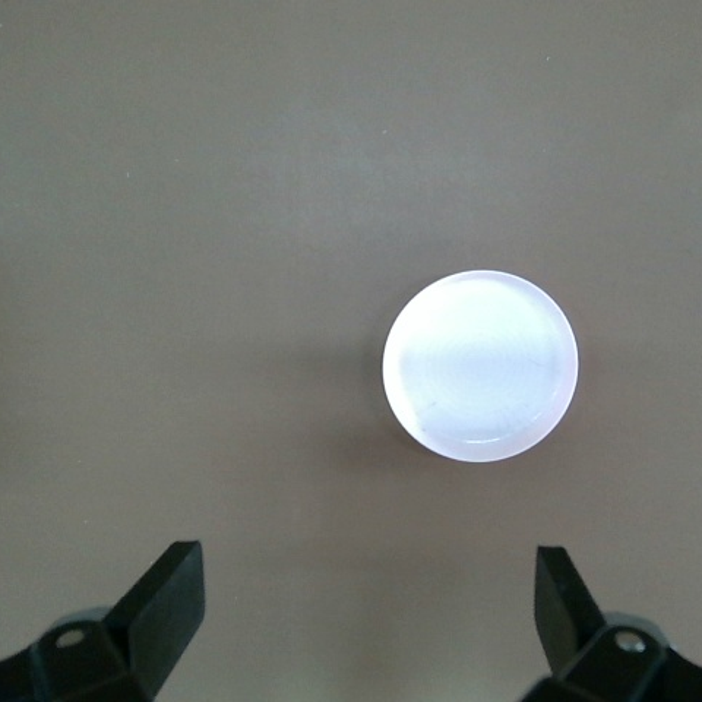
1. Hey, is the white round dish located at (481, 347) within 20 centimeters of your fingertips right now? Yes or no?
no
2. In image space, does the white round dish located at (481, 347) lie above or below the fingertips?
above
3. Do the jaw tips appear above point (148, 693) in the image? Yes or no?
yes
